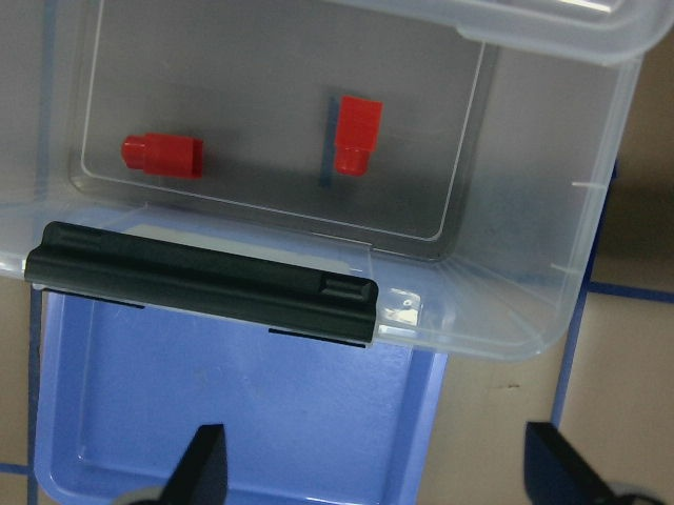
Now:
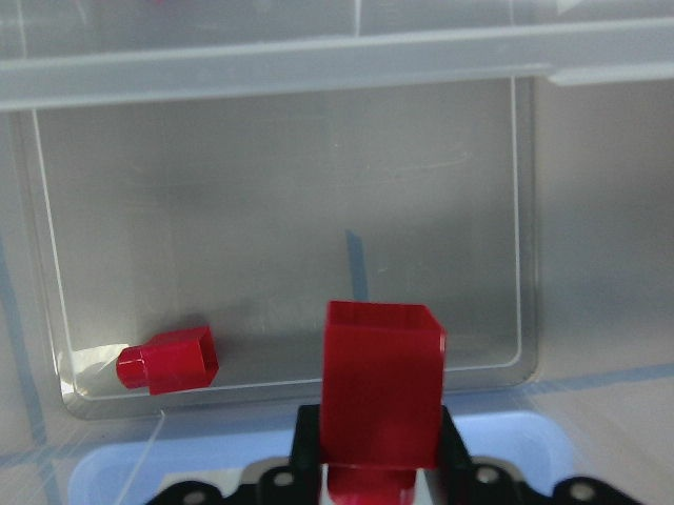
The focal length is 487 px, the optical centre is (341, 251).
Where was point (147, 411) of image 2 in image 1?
[134, 200]
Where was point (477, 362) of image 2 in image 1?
[405, 232]
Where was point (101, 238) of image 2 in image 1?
[136, 45]
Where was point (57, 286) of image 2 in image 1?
[89, 75]
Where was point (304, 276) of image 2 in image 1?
[289, 123]
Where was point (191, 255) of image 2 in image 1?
[203, 79]
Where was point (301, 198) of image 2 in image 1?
[303, 59]
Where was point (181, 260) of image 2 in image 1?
[195, 82]
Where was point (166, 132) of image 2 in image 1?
out of view
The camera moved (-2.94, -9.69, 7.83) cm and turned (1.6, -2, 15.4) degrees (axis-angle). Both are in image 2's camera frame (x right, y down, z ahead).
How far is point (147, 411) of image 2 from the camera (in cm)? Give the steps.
Same point in image 1: (134, 200)
Lens distortion: small
Corrected for the turn = (134, 200) rotated by (-1.6, 2, -15.4) degrees = (150, 268)
Parallax in y = 268 − 411 = -143 px
Pixels from centre = 268 − 251 = 17 px
Depth = (focal length × move down − pixels from centre × move ahead) ÷ parallax = (487 × (-9.69) − 17 × 7.83) ÷ (-143) = (-4719.03 − 133.11) ÷ (-143) = -4852.14 ÷ (-143) = 33.9 cm
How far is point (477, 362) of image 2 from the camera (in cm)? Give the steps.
Same point in image 1: (405, 232)
Lens distortion: small
Corrected for the turn = (405, 232) rotated by (-1.6, 2, -15.4) degrees = (417, 227)
Parallax in y = 227 − 362 = -135 px
Pixels from centre = 227 − 251 = -24 px
Depth = (focal length × move down − pixels from centre × move ahead) ÷ parallax = (487 × (-9.69) − (-24) × 7.83) ÷ (-135) = (-4719.03 − (-187.92)) ÷ (-135) = -4531.11 ÷ (-135) = 33.6 cm
